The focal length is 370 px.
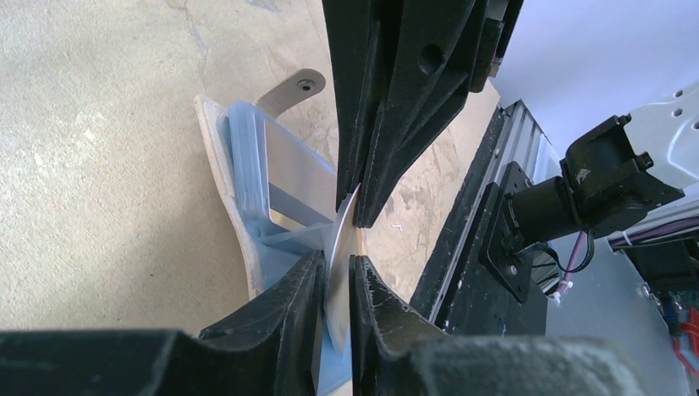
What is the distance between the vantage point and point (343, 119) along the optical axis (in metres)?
0.139

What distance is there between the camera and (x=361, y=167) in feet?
0.492

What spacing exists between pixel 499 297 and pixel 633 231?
0.458 meters

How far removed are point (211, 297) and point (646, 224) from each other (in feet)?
2.368

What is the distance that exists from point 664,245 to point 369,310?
0.820m

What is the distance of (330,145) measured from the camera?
0.915ft

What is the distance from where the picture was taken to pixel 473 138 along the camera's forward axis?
45.6cm

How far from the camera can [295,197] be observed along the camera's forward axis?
217 millimetres

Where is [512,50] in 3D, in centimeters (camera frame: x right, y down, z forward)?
(26.5, -24.0, 58.8)

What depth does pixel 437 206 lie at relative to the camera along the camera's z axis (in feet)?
1.126

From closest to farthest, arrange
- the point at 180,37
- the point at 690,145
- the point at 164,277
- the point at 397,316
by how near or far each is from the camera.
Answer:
the point at 397,316 → the point at 164,277 → the point at 180,37 → the point at 690,145

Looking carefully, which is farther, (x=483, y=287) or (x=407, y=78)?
(x=483, y=287)

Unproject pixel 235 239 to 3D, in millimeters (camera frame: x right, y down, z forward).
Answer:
(-62, 23, 201)

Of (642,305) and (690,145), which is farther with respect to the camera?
(642,305)

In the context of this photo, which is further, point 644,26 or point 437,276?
point 644,26

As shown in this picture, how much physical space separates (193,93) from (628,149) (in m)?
0.346

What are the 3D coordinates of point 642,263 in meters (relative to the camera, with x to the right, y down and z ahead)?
(0.566, 0.127, 0.686)

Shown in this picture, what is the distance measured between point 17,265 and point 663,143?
0.407m

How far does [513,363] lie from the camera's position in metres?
0.031

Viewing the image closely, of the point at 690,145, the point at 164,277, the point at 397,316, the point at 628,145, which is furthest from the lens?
the point at 628,145

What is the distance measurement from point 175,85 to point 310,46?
13.4 centimetres

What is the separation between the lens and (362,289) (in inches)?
3.90

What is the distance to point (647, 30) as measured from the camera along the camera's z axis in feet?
1.622
